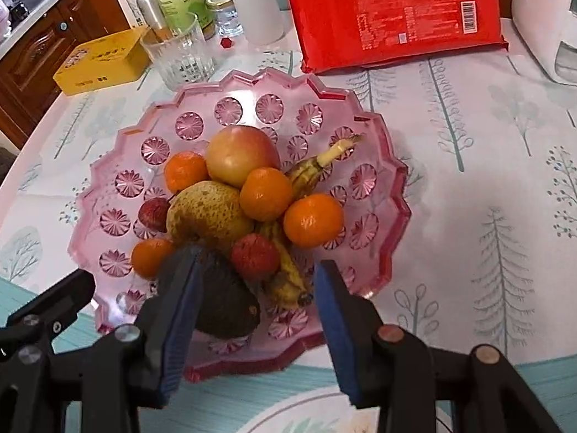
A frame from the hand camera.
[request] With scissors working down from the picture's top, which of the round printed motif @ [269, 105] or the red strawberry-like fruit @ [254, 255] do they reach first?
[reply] the round printed motif
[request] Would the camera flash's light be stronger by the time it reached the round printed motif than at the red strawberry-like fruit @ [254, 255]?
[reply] no
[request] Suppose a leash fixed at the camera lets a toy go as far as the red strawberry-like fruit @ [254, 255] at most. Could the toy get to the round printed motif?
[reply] no
